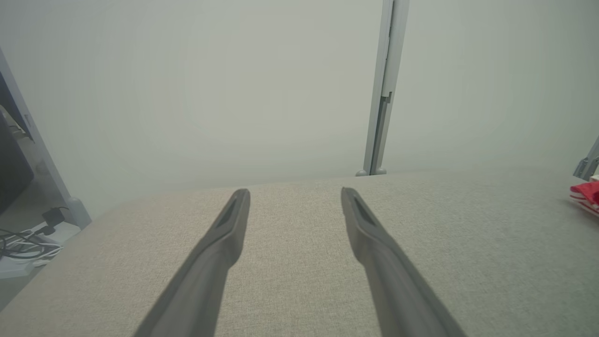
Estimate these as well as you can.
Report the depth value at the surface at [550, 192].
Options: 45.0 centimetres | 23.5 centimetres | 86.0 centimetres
45.0 centimetres
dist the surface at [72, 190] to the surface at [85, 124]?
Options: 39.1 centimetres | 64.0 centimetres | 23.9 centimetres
23.9 centimetres
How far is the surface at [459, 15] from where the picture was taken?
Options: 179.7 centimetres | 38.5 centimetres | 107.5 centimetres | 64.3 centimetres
64.3 centimetres
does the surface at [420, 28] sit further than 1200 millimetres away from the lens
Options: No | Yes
No
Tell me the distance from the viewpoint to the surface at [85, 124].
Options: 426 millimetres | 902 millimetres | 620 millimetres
620 millimetres
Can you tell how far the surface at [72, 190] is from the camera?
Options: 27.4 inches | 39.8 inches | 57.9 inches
27.4 inches
